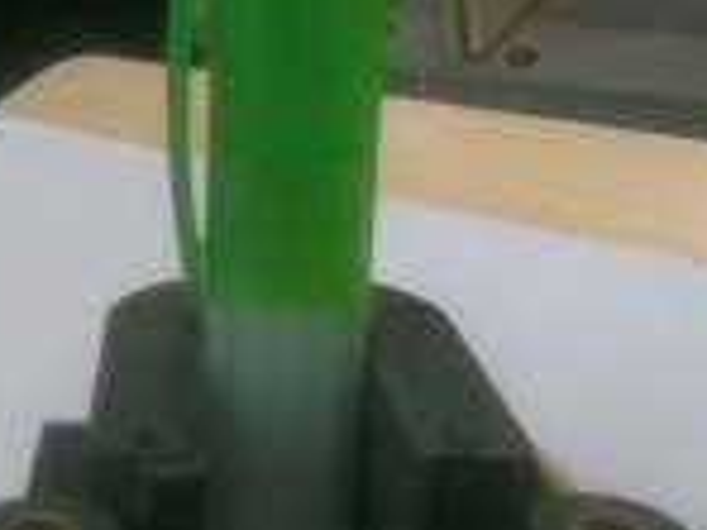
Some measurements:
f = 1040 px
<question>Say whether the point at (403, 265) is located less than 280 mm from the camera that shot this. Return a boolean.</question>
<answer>false</answer>
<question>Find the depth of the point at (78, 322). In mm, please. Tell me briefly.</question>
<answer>Close to 369 mm.</answer>
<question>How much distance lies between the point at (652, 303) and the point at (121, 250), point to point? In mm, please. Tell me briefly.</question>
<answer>Around 192 mm, point to point.</answer>
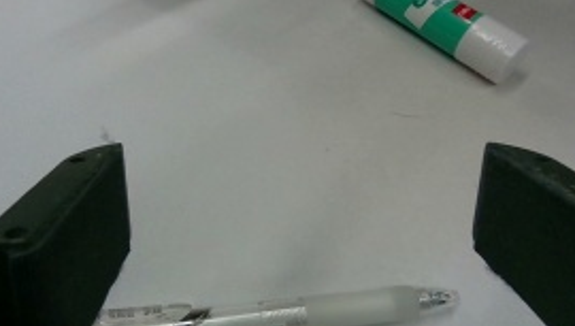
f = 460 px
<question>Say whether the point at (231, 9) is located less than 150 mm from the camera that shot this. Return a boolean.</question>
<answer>false</answer>
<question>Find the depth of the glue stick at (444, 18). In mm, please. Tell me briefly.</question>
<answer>Close to 238 mm.</answer>
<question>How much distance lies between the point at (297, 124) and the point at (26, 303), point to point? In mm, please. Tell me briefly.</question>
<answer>Around 158 mm, point to point.</answer>
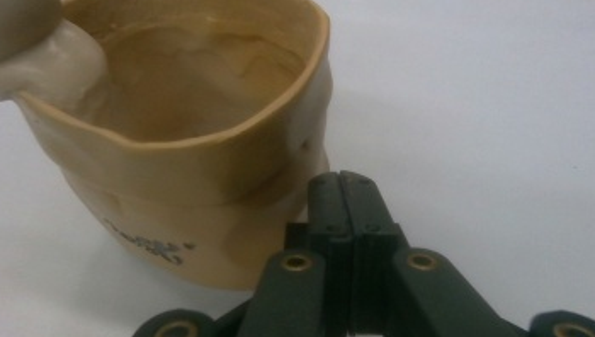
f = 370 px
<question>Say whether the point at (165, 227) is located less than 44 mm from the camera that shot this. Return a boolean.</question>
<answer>false</answer>
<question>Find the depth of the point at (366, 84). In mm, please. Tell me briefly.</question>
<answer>Close to 197 mm.</answer>
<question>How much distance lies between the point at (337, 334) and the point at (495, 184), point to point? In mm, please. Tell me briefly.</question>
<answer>Around 111 mm, point to point.</answer>
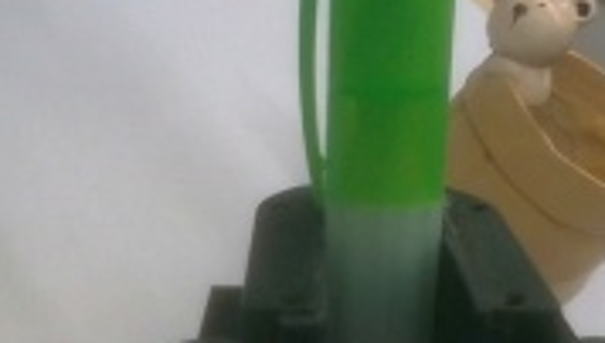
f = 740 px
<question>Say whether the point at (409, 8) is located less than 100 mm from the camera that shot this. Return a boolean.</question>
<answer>true</answer>
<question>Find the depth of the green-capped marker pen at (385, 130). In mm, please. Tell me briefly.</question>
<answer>Close to 78 mm.</answer>
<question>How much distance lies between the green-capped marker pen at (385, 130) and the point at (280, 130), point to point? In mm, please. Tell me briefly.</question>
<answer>Around 223 mm, point to point.</answer>
